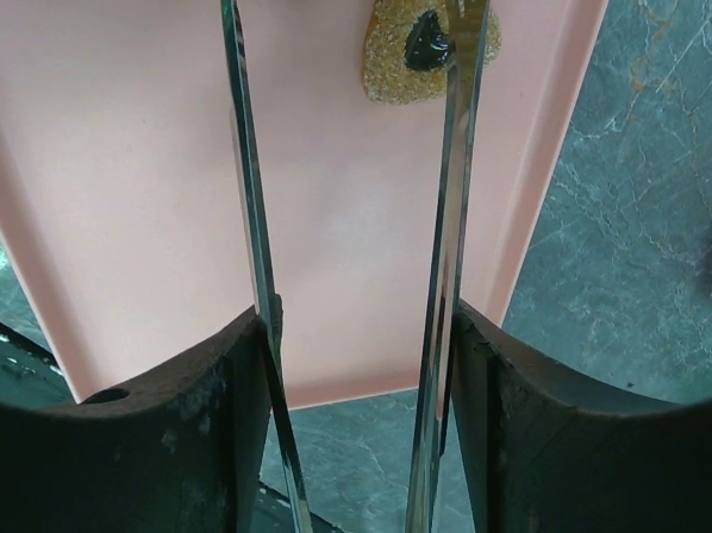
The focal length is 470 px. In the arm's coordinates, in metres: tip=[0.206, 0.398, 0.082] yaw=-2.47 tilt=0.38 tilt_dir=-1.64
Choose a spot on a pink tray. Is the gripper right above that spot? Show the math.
Pink tray: pixel (112, 193)
Going straight down, the gripper lands at: (319, 204)
Gap right in the picture ≈ -0.080 m
Gap up in the picture ≈ 0.017 m
Picture right, in the arm's axes = (cos(yaw), sin(yaw)) = (cos(-2.47), sin(-2.47)) = (-0.783, -0.622)
Picture up, in the arm's axes = (-sin(yaw), cos(yaw)) = (0.622, -0.783)
Move = gap right × picture right + gap up × picture up = -0.080 × (-0.783, -0.622) + 0.017 × (0.622, -0.783) = (0.073, 0.036) m
Goal = tip + move = (0.206, 0.398) + (0.073, 0.036) = (0.279, 0.434) m
Distance to move = √(0.073² + 0.036²) = 0.081 m
Lined up (within 0.02 m)? 0.081 ≥ 0.02, so no
